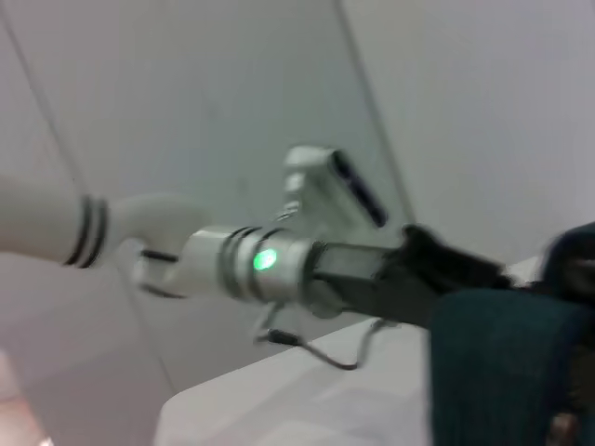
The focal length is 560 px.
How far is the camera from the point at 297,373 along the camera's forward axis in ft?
2.089

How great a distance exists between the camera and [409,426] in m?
0.467

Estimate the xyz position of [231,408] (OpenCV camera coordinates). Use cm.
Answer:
(-7.7, 19.5, 60.0)

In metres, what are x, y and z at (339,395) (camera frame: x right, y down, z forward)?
(0.035, 0.168, 0.556)

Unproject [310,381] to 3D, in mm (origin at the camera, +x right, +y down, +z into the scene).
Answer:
(8, 168, 604)

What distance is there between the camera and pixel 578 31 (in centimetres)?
63.3

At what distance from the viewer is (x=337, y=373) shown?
60.3cm

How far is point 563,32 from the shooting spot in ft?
2.153

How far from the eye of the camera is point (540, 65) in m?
0.716

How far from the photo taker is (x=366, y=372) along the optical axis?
0.588 meters

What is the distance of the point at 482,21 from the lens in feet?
2.595

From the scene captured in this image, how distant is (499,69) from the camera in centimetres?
79.5
